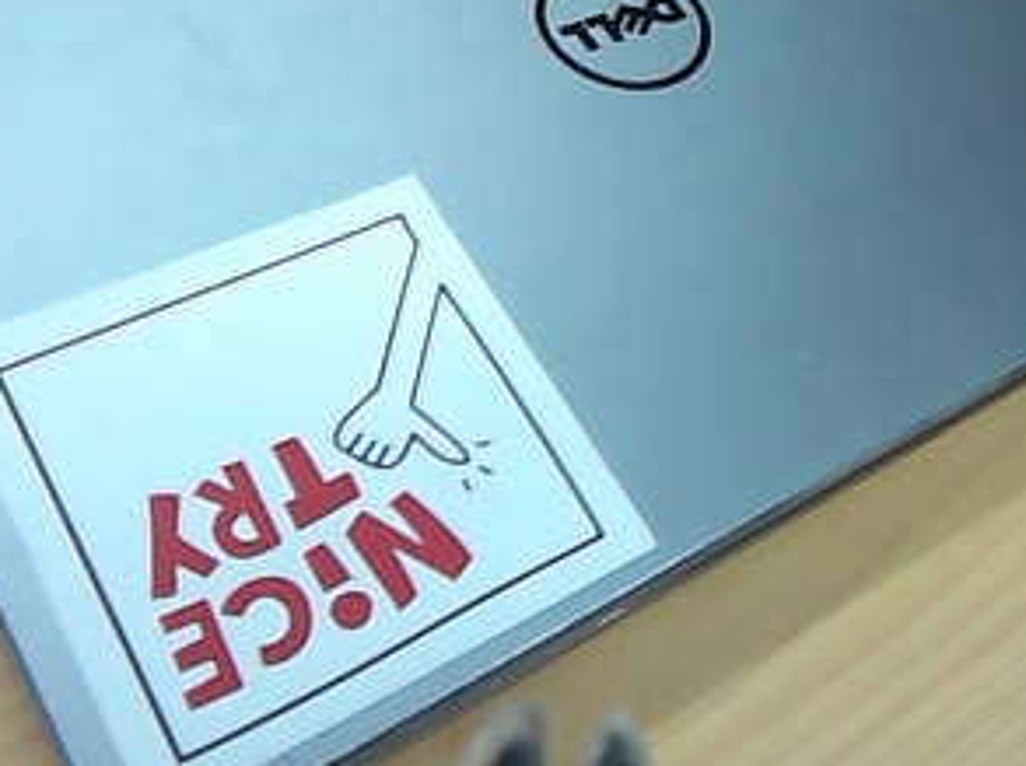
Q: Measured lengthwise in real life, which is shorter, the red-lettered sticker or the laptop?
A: The red-lettered sticker
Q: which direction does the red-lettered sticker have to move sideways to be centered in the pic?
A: Right
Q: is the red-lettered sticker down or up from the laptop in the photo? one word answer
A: Down
